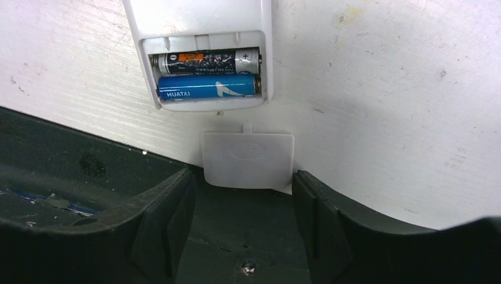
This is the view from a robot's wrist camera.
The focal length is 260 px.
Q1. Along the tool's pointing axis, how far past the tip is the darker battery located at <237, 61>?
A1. Roughly 8mm

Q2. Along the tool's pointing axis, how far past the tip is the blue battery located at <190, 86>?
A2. Roughly 6mm

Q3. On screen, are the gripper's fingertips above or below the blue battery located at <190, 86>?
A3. Below

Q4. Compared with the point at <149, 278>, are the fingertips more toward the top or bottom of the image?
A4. Top

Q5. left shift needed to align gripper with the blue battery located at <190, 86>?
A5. Yes

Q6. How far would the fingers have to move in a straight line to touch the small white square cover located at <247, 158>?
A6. Roughly 11mm

